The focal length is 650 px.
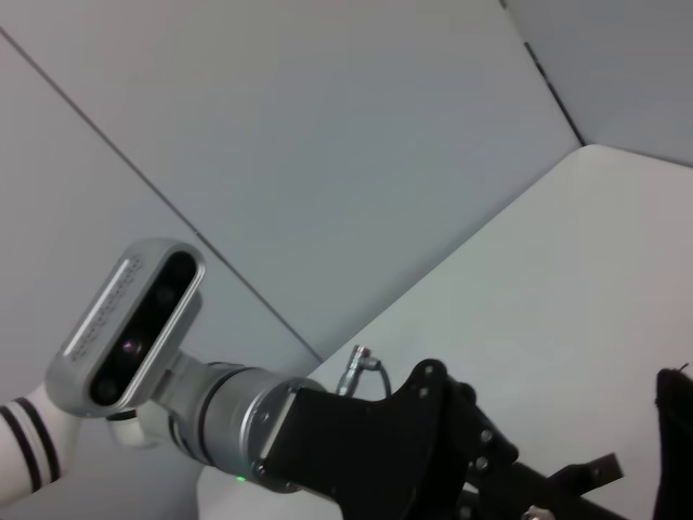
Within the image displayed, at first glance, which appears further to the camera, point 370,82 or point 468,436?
point 370,82

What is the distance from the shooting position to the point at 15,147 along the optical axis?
62.5 cm

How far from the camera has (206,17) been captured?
2.088 feet

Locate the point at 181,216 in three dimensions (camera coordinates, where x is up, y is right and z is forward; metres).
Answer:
(0.047, -0.181, 0.690)

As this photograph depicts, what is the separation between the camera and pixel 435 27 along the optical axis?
2.306ft

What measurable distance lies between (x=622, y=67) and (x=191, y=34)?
0.41m

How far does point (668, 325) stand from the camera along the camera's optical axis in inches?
20.00

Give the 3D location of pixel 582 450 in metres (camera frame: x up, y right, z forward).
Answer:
(-0.135, 0.163, 0.473)

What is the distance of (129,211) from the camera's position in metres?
0.67

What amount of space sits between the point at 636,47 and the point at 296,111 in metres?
0.33

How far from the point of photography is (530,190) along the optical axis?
2.568 ft

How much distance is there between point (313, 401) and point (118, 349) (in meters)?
0.09

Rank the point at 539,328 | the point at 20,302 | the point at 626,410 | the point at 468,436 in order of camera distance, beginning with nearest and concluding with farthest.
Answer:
the point at 468,436 < the point at 626,410 < the point at 539,328 < the point at 20,302

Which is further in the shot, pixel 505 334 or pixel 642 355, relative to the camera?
pixel 505 334

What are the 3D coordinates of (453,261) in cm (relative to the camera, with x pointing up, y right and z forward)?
(-0.1, 11.6, 76.5)

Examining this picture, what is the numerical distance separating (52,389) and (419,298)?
1.603 ft

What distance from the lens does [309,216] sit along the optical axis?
0.73 m

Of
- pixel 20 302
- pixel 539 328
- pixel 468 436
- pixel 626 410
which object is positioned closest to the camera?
pixel 468 436

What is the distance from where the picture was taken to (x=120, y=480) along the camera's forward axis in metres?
0.77

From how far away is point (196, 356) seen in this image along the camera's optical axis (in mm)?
743

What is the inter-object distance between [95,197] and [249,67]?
201mm

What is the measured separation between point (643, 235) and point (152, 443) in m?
0.46

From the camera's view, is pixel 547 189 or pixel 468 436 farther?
pixel 547 189
